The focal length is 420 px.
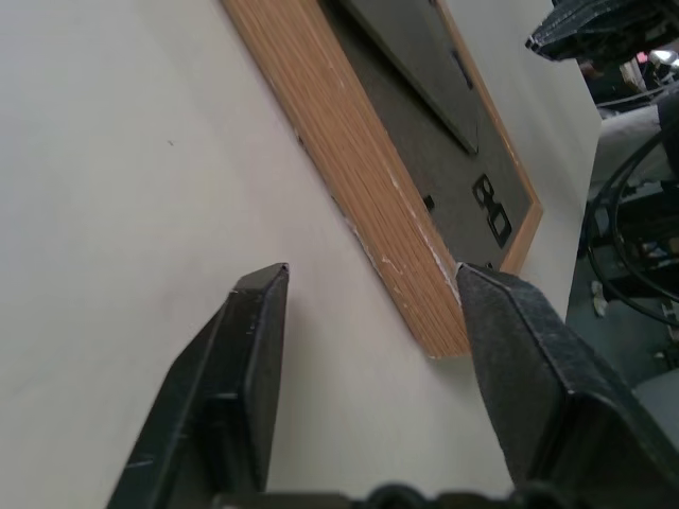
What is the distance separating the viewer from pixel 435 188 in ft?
0.50

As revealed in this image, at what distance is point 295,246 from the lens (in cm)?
12.3

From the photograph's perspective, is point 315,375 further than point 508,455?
Yes

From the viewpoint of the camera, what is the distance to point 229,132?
12.1cm

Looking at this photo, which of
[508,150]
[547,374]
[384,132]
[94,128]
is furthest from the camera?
[508,150]

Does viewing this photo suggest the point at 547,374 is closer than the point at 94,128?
Yes

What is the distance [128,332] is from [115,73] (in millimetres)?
64

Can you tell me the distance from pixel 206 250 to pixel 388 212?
0.188 feet

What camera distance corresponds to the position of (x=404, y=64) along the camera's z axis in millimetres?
150

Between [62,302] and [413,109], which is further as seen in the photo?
[413,109]

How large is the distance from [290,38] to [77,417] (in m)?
0.11

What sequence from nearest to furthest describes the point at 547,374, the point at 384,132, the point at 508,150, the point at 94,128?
the point at 547,374, the point at 94,128, the point at 384,132, the point at 508,150

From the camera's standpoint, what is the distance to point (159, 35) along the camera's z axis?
0.11 metres

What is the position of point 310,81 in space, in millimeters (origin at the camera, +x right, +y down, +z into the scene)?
(-9, -54, 129)

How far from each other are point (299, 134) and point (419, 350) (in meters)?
0.09

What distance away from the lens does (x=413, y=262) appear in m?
0.13

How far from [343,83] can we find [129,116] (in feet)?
0.20

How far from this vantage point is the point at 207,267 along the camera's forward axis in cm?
10.3

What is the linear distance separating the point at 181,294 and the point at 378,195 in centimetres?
6.6

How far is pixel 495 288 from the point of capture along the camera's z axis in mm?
83

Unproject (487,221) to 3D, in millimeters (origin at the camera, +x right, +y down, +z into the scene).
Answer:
(64, -15, 181)

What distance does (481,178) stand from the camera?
192 millimetres

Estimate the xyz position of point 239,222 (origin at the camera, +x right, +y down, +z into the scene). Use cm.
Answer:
(-2.7, -0.9, 11.3)
